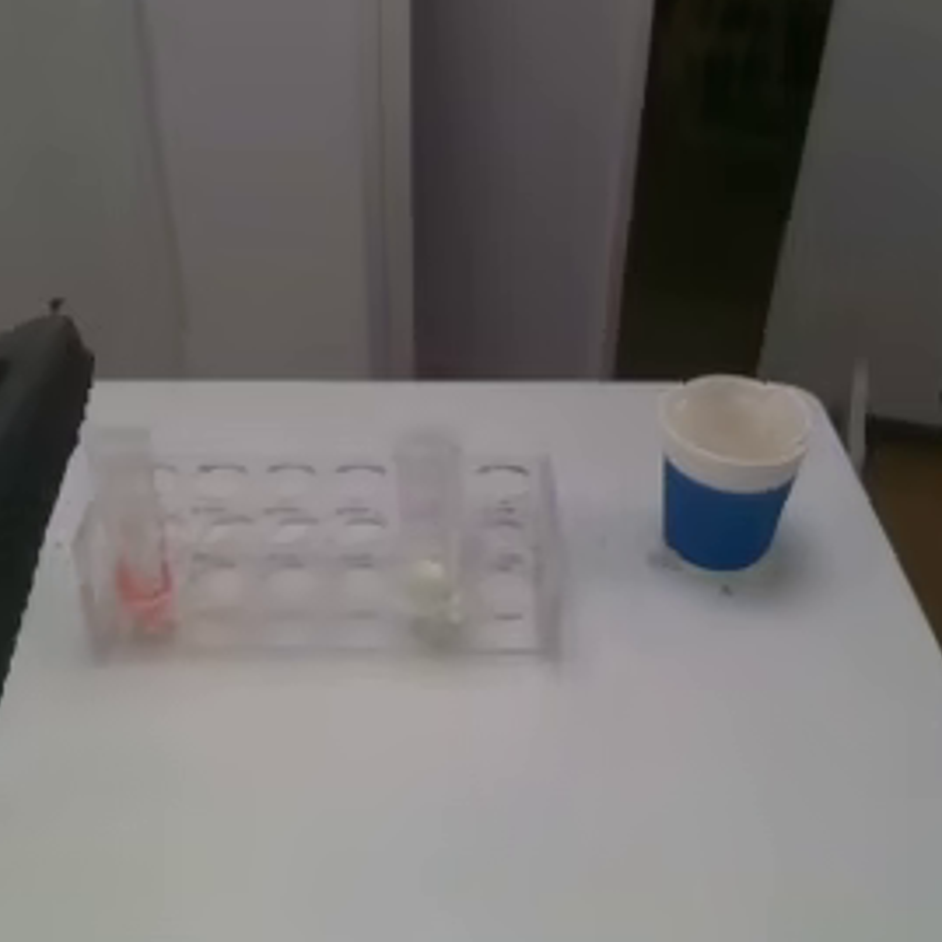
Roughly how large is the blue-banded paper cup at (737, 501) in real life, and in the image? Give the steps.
Actual span ≈ 10.2 cm
Opposite edges: (737, 379), (737, 569)
Apparent span = 569 − 379 = 190 px
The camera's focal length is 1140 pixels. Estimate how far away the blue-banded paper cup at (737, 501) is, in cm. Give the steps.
Depth = focal length × actual span / apparent span = 1140 × 10.2 / 190 = 61.2 cm
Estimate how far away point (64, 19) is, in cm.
134.0
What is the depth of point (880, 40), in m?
1.505
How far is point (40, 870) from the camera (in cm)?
48.7
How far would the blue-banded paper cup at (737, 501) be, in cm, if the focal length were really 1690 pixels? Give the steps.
Depth = focal length × actual span / apparent span = 1690 × 10.2 / 190 = 90.7 cm
